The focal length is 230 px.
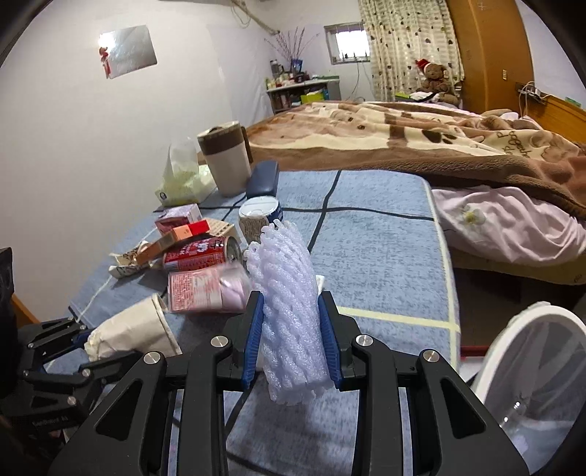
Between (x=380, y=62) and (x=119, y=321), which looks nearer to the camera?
(x=119, y=321)

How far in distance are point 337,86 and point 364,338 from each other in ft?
8.89

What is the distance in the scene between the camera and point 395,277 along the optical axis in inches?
7.95

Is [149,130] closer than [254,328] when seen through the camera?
No

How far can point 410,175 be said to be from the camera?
13.62 inches

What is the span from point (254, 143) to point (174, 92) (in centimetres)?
101.2

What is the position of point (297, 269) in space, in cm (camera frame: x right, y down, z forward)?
(0.6, 1.4, 11.9)

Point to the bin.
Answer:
(513, 330)

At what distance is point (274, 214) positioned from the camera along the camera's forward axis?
0.24 meters

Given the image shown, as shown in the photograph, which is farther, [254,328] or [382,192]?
[382,192]

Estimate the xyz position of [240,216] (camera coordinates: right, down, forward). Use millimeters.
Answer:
(-51, -28, 243)

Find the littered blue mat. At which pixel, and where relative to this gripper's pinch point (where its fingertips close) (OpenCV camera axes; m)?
(385, 256), offset (0.104, -0.021, 0.097)

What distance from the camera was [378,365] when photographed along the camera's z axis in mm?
61

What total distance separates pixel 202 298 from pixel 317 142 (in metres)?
0.69

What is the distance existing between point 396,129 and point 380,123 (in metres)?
0.14

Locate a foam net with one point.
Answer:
(289, 293)

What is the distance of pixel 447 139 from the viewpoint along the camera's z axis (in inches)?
22.92

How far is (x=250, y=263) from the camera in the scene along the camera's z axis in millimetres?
137

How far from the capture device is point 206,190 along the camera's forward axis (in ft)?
1.46

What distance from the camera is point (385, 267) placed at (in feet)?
0.71
